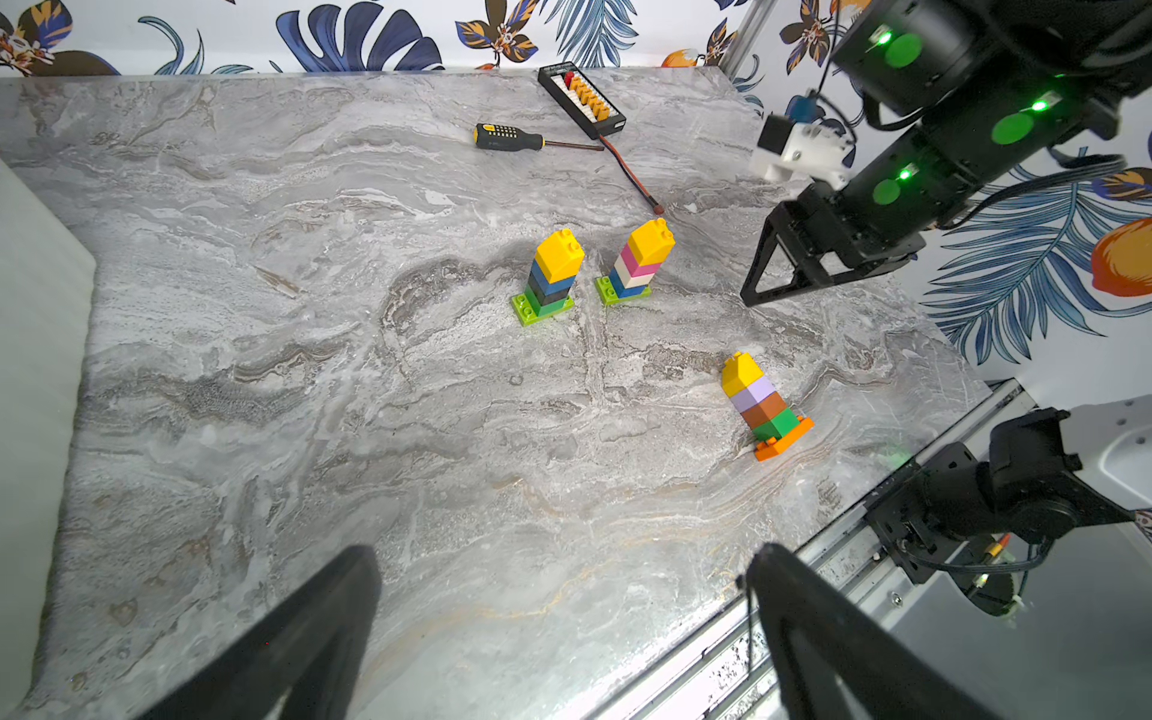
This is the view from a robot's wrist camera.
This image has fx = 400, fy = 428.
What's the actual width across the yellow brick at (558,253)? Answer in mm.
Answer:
41 millimeters
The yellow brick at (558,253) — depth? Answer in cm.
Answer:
36.9 centimeters
